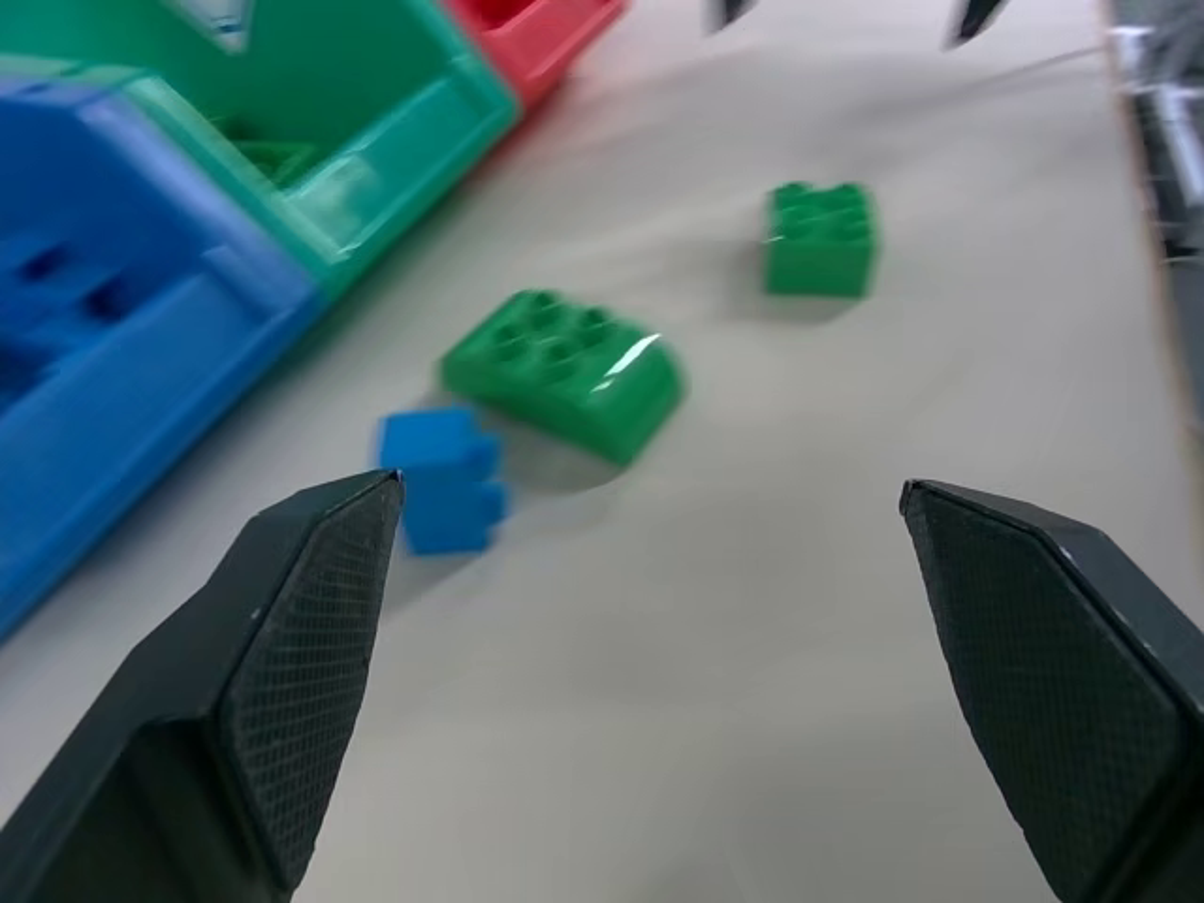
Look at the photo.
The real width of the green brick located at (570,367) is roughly 0.034 m.
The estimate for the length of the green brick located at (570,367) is 0.054 m.
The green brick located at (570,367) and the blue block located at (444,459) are 0.043 m apart.
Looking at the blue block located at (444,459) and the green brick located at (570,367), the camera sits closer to the blue block.
